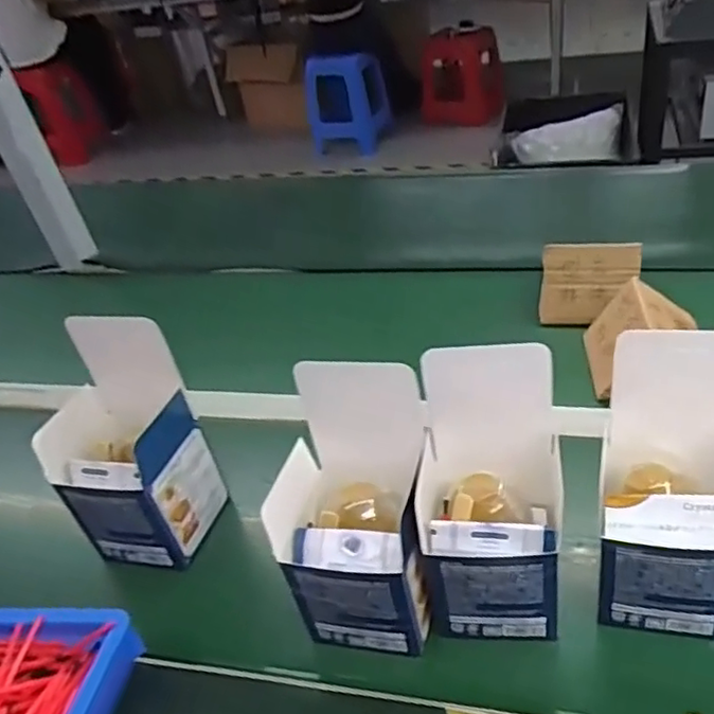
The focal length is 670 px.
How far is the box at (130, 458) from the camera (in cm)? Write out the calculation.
Opposite edges: (71, 316), (176, 569)
True size ≈ 21.3 cm
Apparent size = sqrt((176 - 71)^2 + (569 - 316)^2) = 274 px
Distance from the camera = focal length * true size / apparent size = 670 * 21.3 / 274 = 52.1 cm
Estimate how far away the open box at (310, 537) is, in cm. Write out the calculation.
Opposite edges: (342, 361), (347, 647)
True size ≈ 18.7 cm
Apparent size = sqrt((347 - 342)^2 + (647 - 361)^2) = 286 px
Distance from the camera = focal length * true size / apparent size = 670 * 18.7 / 286 = 43.8 cm
